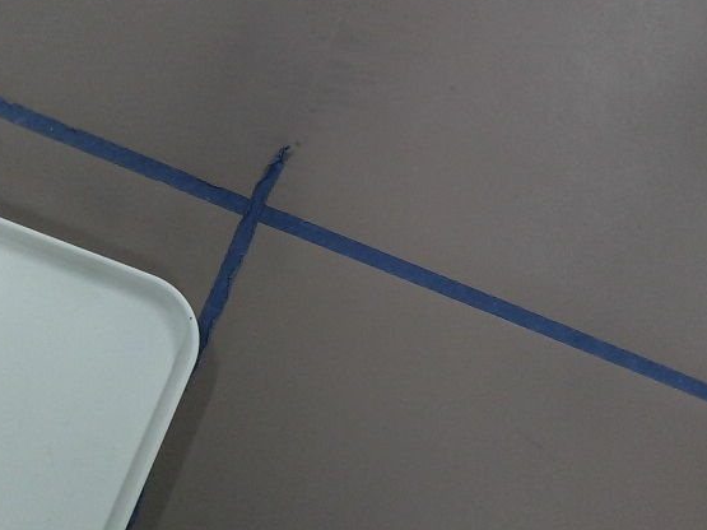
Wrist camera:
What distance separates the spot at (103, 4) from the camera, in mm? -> 319
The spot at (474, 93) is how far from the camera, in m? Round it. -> 0.35
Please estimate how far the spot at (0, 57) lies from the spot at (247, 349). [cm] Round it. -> 20
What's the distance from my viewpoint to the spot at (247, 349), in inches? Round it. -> 12
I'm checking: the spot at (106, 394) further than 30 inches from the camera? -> no
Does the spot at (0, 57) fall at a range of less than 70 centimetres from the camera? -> yes
